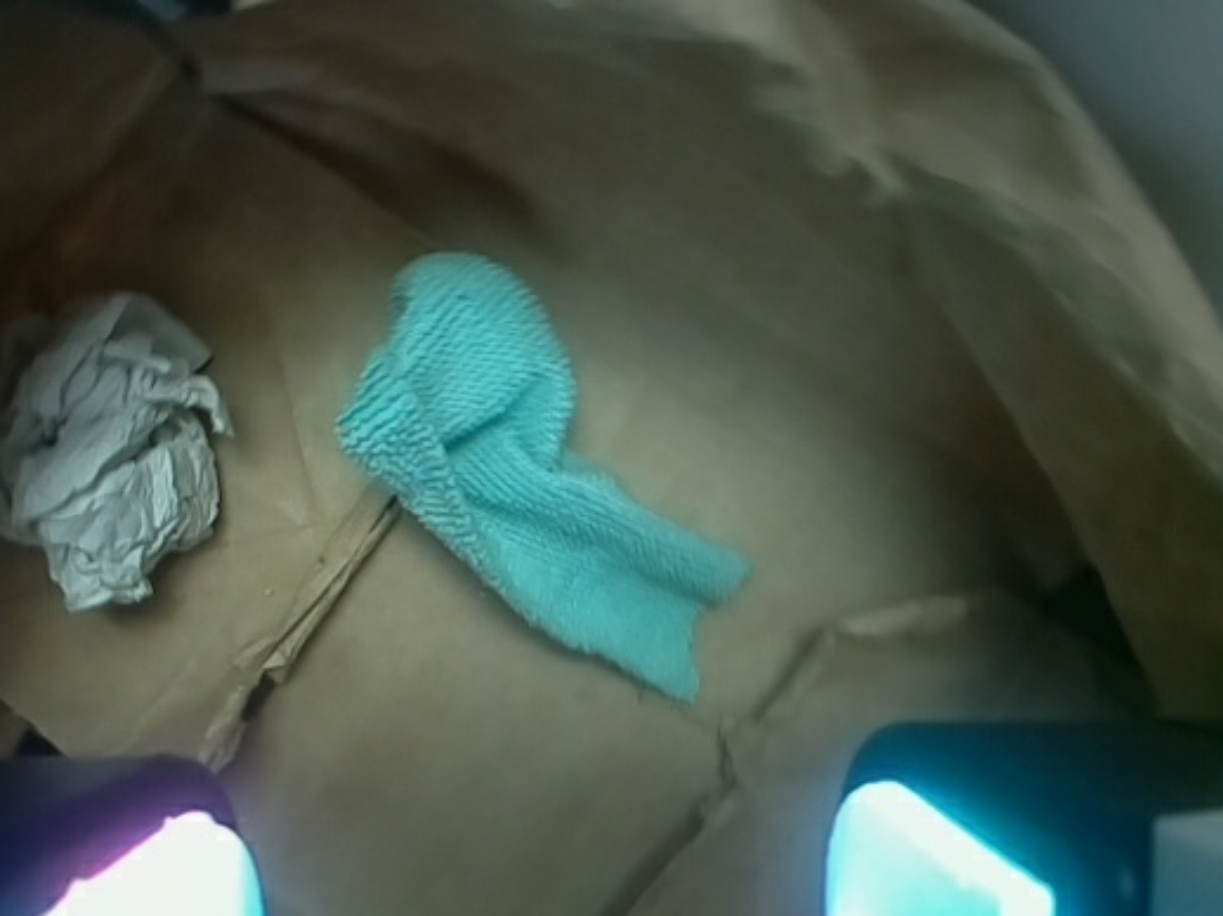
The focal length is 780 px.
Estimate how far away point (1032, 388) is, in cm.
11.7
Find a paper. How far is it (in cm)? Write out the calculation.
Pixel: (90, 445)
Endpoints: (52, 322), (141, 601)
Apparent size = sqrt((141 - 52)**2 + (601 - 322)**2) = 293 px
Physical size ~ 6.1 cm
Distance = focal length * physical size / apparent size = 780 * 6.1 / 293 = 16.2 cm
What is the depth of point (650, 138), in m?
0.149
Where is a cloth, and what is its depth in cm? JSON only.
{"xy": [513, 482], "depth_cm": 15.7}
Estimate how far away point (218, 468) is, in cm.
18.5
